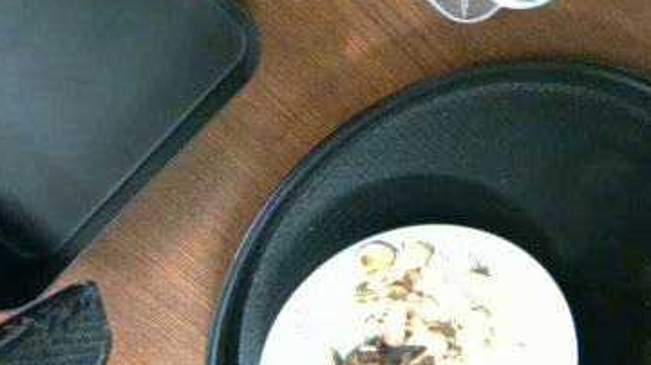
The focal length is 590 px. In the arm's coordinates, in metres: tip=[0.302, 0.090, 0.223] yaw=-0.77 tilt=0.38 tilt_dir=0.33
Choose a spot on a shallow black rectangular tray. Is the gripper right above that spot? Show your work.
Shallow black rectangular tray: at (37, 46)
Spot straight below the gripper: (322, 116)
Offset right in the image ≈ -0.142 m
Offset up in the image ≈ 0.038 m
Image right, in the arm's axes = (cos(yaw), sin(yaw)) = (cos(-0.77), sin(-0.77)) = (0.718, -0.696)
Image up, in the arm's axes = (-sin(yaw), cos(yaw)) = (0.696, 0.718)
Move = offset right · image right + offset up · image up = -0.142 · (0.718, -0.696) + 0.038 · (0.696, 0.718) = (-0.076, 0.126) m
Target = tip + move = (0.302, 0.090) + (-0.076, 0.126) = (0.226, 0.216) m
Distance to move = √((-0.076)² + 0.126²) = 0.147 m
Lined up (within 0.02 m)? 0.147 ≥ 0.02, so no
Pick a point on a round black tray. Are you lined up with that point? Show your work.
Round black tray: at (550, 154)
Spot straight below the gripper: (322, 116)
Offset right in the image ≈ 0.133 m
Offset up in the image ≈ -0.024 m
Image right, in the arm's axes = (cos(yaw), sin(yaw)) = (cos(-0.77), sin(-0.77)) = (0.718, -0.696)
Image up, in the arm's axes = (-sin(yaw), cos(yaw)) = (0.696, 0.718)
Move = offset right · image right + offset up · image up = 0.133 · (0.718, -0.696) + (-0.024) · (0.696, 0.718) = (0.079, -0.110) m
Target = tip + move = (0.302, 0.090) + (0.079, -0.110) = (0.381, -0.020) m
Distance to move = √(0.079² + (-0.110)²) = 0.135 m
Lined up (within 0.02 m)? 0.135 ≥ 0.02, so no
